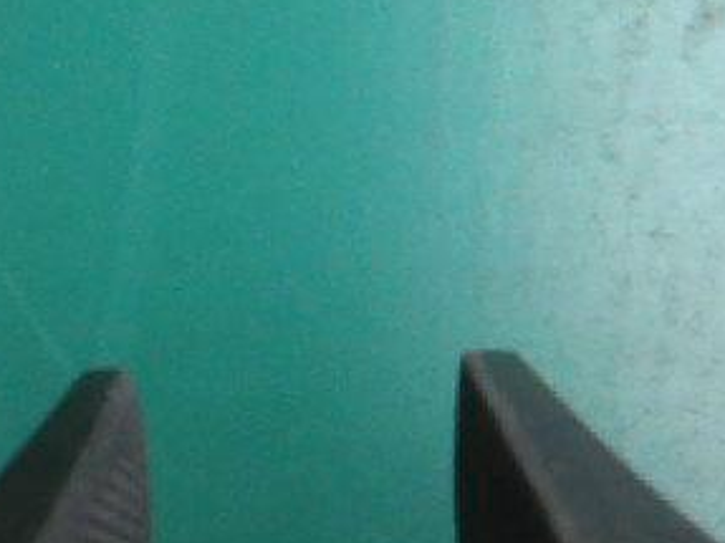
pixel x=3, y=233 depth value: 11.2 inches
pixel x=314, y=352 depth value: 10.6 inches
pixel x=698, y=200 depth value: 10.3 inches
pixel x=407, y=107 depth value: 10.8 inches
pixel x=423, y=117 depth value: 10.8 inches
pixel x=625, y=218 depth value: 10.4 inches
